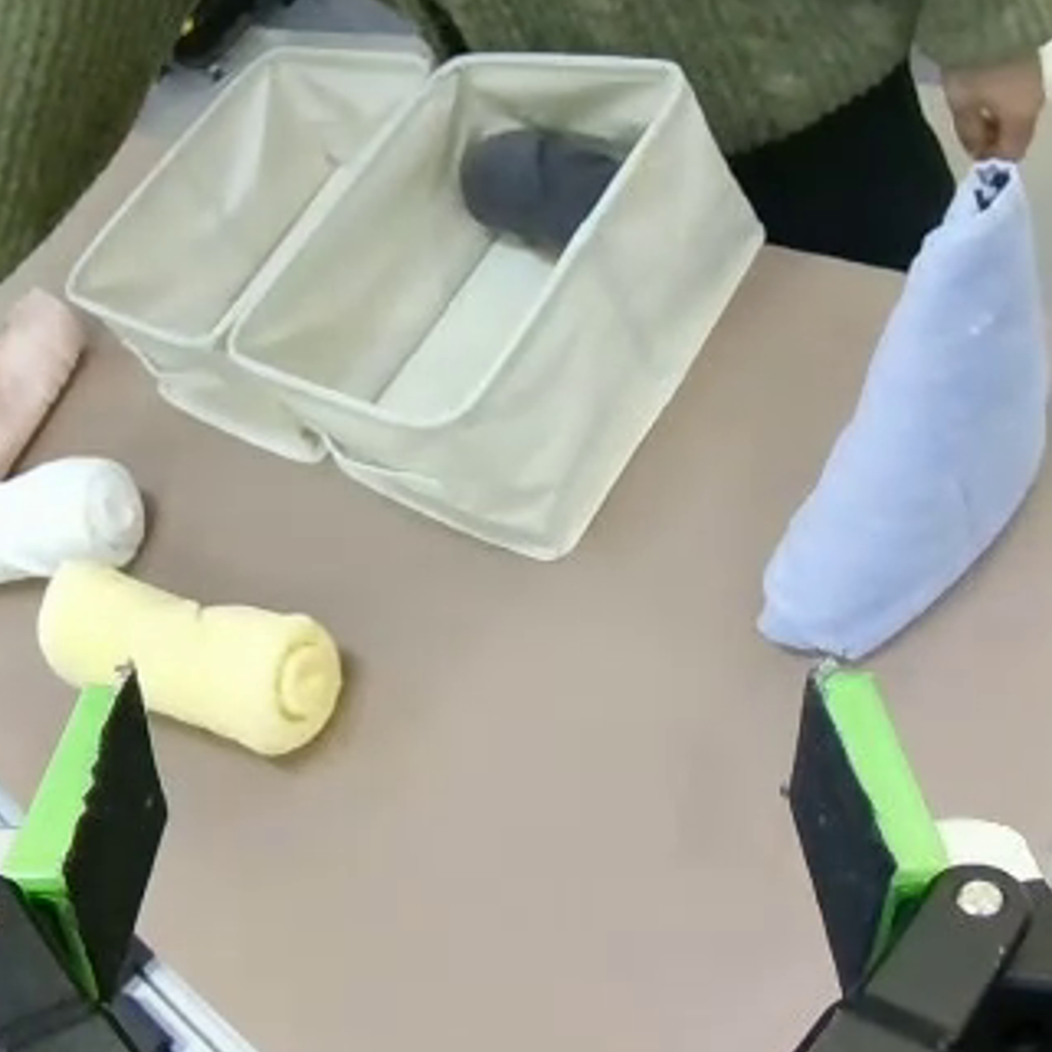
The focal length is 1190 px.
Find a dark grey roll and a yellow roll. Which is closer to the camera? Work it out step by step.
Dark grey roll: at (545, 172), depth ≈ 80.4 cm
Yellow roll: at (191, 660), depth ≈ 69.7 cm
Depths: 69.7 < 80.4
Answer: yellow roll
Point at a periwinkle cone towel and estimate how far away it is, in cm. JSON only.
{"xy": [915, 434], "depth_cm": 52.7}
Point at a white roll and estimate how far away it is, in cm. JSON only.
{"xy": [27, 526], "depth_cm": 85.1}
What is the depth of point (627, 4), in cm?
73.6
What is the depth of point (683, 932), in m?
0.54
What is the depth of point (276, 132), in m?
1.00
